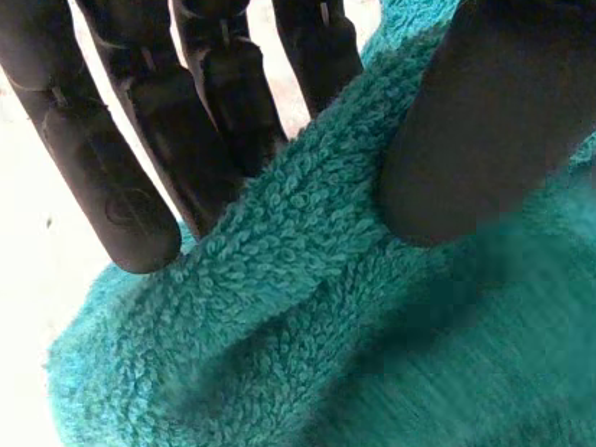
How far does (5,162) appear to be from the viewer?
0.508 metres

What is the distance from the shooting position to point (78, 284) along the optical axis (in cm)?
53.9

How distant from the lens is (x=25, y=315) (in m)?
0.522

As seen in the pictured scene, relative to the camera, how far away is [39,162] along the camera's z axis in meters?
0.519

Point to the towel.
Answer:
(407,390)

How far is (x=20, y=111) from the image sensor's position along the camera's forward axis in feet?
1.675

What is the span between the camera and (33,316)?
0.526 meters
